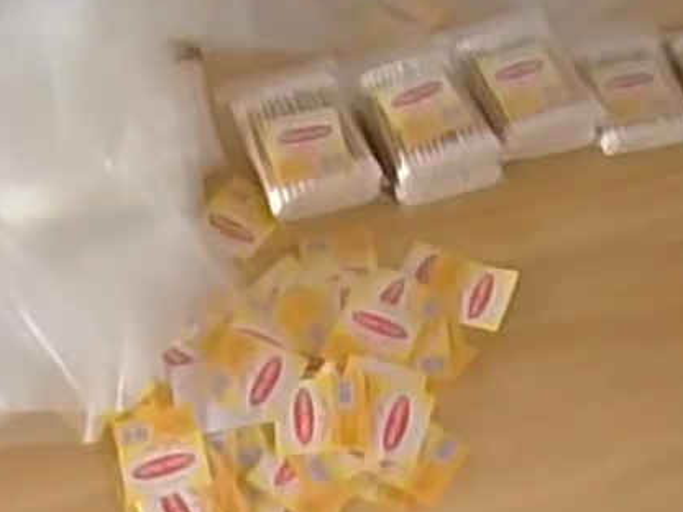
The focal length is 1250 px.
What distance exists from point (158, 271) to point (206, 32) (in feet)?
0.53

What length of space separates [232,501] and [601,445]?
17.4cm

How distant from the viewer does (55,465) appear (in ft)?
1.91

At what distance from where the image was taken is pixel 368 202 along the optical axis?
65.3 centimetres

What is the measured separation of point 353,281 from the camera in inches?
25.05

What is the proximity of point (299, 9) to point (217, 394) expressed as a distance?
0.26 meters

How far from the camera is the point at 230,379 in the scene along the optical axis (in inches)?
23.56

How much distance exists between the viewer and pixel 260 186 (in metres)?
0.66

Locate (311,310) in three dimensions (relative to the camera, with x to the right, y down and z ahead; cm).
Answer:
(-1.5, 2.7, 62.3)

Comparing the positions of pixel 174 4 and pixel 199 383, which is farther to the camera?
pixel 174 4

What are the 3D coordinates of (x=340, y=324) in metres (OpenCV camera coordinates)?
(0.000, 0.034, 0.619)

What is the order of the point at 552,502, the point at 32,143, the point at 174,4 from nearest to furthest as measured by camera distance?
the point at 552,502
the point at 32,143
the point at 174,4

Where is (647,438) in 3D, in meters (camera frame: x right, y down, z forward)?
(0.145, 0.086, 0.582)

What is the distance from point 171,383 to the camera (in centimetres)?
60.1

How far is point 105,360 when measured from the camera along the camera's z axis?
0.60 metres

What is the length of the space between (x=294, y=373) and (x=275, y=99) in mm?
157

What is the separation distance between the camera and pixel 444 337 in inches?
24.37

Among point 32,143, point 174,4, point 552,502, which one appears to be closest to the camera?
point 552,502

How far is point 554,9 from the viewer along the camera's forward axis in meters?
0.76

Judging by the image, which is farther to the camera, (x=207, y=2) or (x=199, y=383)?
(x=207, y=2)

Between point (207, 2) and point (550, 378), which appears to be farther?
point (207, 2)

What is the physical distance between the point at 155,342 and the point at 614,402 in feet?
0.74
